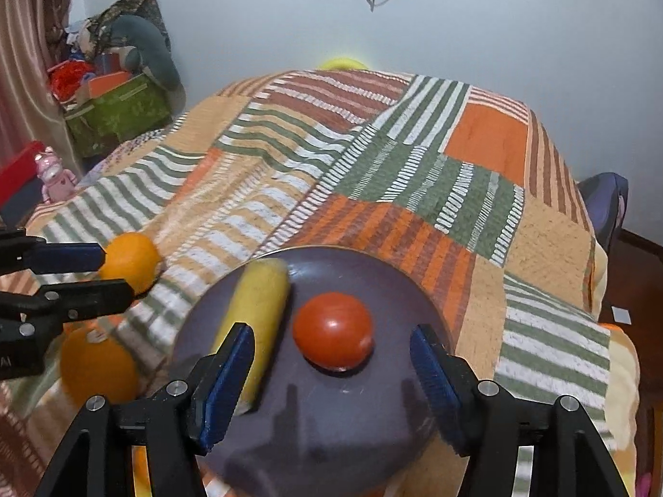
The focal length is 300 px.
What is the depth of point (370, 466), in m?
0.134
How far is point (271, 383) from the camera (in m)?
0.179
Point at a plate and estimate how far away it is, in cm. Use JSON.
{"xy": [387, 458], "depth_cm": 13.5}
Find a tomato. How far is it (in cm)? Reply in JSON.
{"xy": [333, 330], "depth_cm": 16.6}
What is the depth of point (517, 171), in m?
0.328
